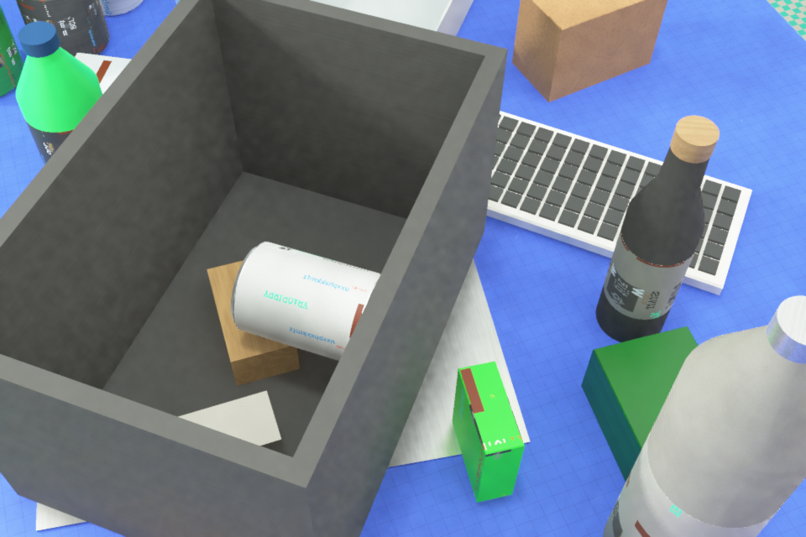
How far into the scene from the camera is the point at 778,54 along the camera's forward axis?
3.453 feet

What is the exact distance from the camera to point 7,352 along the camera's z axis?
632 millimetres

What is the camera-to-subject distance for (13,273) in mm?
612

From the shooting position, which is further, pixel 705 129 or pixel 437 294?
pixel 437 294

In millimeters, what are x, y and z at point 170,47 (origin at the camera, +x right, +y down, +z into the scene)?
(-179, -171, 723)

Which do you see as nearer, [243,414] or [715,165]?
[243,414]

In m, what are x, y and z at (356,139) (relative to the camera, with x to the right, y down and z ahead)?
(-0.041, -0.115, 0.831)

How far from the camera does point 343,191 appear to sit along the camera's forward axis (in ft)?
2.935

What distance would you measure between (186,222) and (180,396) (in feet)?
0.528

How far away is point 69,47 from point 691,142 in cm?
67.6

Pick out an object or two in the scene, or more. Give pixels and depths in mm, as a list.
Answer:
- box (487, 431): 667 mm

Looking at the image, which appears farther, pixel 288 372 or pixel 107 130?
pixel 288 372

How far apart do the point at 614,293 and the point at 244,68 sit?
0.370 m

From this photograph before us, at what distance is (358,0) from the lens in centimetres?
109.6

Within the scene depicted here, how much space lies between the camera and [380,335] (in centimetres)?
56.7

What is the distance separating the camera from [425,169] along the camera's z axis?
0.830 m

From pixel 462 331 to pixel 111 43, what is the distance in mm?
539

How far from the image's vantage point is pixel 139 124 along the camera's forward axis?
712 millimetres
